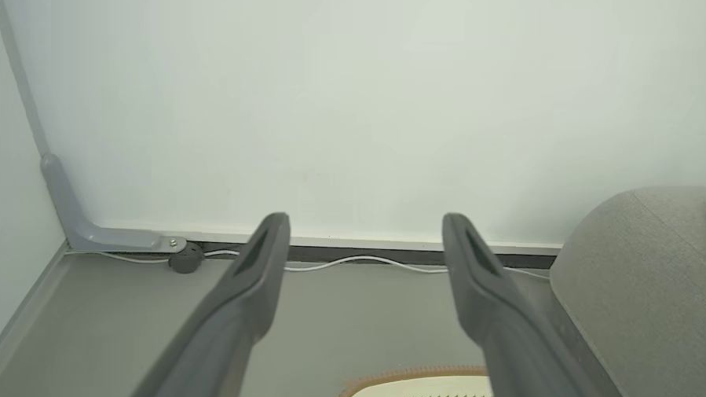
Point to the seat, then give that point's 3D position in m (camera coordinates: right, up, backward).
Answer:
(674,327), at (0.373, -0.149, -0.426)

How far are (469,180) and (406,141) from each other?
14.9 cm

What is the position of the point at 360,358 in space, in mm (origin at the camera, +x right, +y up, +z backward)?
(11, -249, -590)

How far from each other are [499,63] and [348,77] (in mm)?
229

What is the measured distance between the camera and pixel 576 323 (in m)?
0.574

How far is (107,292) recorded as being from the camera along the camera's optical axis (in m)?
0.617

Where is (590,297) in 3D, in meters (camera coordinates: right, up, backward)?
(0.351, -0.147, -0.556)

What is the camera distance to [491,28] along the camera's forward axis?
0.547 meters

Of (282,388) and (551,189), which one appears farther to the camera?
(551,189)

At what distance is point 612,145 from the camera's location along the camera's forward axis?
683 millimetres

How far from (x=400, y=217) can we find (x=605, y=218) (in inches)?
12.92

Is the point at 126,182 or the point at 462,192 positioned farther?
the point at 462,192

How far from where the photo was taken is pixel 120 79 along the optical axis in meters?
0.523

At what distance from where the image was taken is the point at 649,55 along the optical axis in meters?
0.593

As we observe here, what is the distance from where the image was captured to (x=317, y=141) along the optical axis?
615mm

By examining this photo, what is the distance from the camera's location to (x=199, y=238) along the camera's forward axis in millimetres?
678

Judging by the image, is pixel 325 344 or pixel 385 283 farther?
pixel 385 283

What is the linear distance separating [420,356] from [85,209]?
60.4cm
